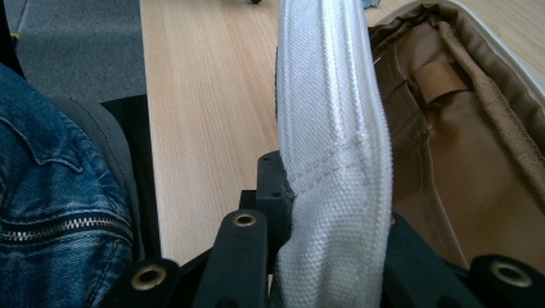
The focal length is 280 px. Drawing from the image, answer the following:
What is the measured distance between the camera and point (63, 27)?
1.403 metres

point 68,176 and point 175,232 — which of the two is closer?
point 175,232

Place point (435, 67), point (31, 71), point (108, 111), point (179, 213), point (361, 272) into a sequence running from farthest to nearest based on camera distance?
point (31, 71)
point (108, 111)
point (179, 213)
point (435, 67)
point (361, 272)

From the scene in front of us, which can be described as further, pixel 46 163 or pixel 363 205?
pixel 46 163

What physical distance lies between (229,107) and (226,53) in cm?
7.0

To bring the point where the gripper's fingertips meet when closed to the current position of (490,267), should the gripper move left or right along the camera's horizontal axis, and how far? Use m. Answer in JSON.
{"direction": "right", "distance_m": 0.037}

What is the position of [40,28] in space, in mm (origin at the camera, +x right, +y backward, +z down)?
(-1145, -1373, -619)

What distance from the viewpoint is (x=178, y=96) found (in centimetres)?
22.9

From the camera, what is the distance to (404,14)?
18.2 cm

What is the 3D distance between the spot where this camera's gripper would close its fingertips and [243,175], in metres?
0.088

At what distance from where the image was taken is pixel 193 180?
0.188 m

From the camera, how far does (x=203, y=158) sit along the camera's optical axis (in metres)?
0.199

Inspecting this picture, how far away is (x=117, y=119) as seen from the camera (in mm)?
300

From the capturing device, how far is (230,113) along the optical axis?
225 mm

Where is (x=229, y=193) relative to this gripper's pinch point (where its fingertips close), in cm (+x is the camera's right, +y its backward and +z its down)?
(-3.7, -7.4, 2.0)

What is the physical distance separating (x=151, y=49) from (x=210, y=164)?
140mm

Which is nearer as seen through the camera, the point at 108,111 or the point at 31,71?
the point at 108,111

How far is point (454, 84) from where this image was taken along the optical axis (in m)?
0.135

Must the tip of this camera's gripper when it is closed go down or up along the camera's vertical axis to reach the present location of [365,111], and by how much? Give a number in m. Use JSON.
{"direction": "up", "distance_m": 0.017}

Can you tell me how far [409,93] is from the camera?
17.3 cm

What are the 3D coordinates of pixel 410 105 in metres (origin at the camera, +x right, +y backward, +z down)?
(0.085, -0.170, -0.029)

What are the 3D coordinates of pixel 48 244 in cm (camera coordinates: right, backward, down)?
(-13.2, -16.4, 5.4)

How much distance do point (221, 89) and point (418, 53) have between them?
0.150m

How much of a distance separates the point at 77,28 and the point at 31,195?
5.371ft

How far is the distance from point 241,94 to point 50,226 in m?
0.160

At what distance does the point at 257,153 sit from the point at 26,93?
0.176m

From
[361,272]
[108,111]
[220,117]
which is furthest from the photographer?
[108,111]
